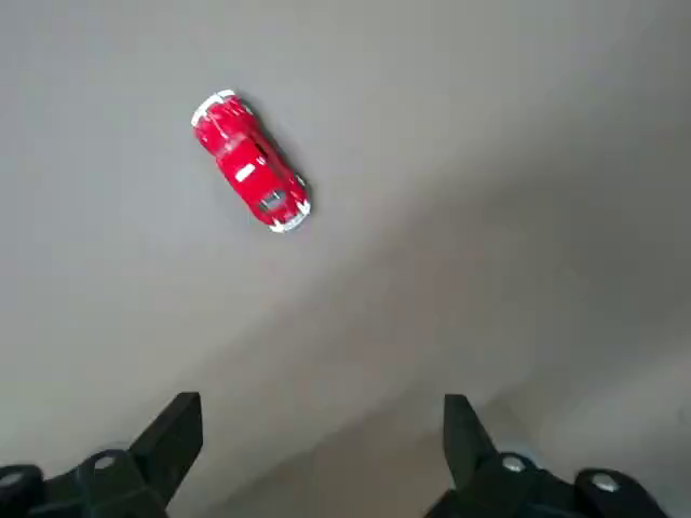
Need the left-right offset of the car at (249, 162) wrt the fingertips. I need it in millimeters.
67 millimeters to the left
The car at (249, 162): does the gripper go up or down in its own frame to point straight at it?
up
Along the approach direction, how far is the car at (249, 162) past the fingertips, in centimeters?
about 16.8 centimeters
